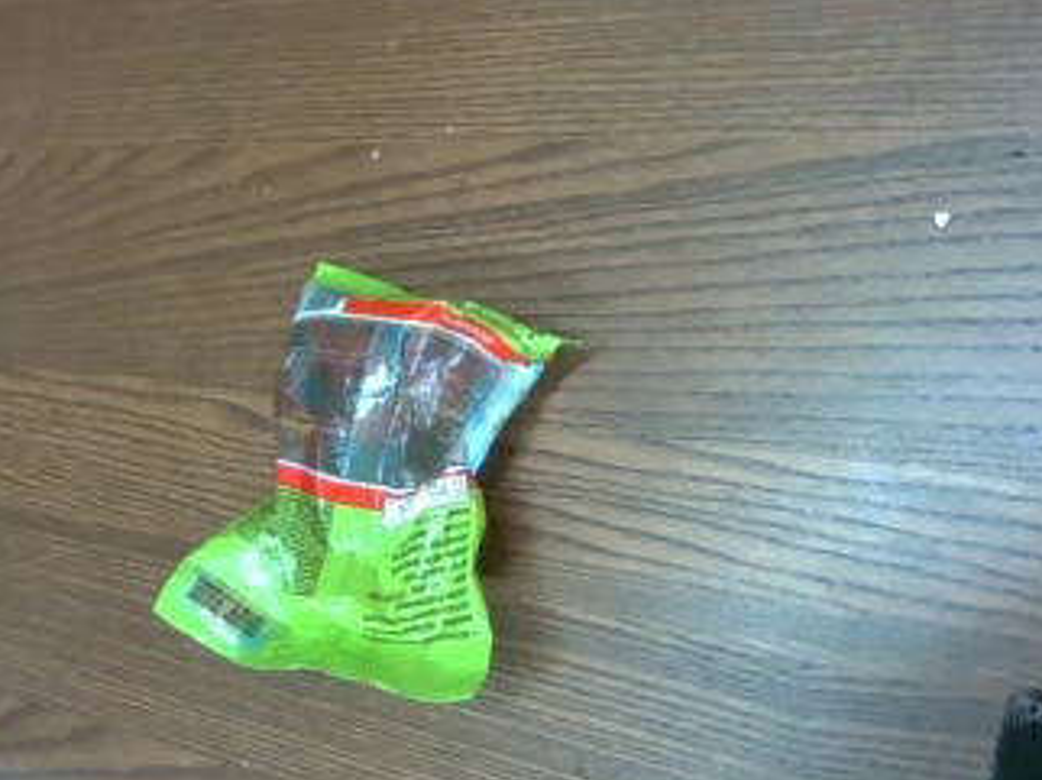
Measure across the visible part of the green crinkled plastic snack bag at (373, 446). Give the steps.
Physical size ≈ 14.8 cm
Edges: (313, 667), (414, 299)
Size in the image = √((414 − 313)² + (667 − 299)²) = 382 px
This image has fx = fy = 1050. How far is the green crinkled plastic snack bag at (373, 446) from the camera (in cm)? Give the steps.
Distance from the camera = focal length × physical size / size in the image = 1050 × 14.8 / 382 = 40.7 cm
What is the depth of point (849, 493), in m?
0.37
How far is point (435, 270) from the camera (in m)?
0.46
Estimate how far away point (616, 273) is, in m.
0.42
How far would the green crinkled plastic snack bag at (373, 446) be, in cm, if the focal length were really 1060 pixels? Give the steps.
Distance from the camera = focal length × physical size / size in the image = 1060 × 14.8 / 382 = 41.1 cm
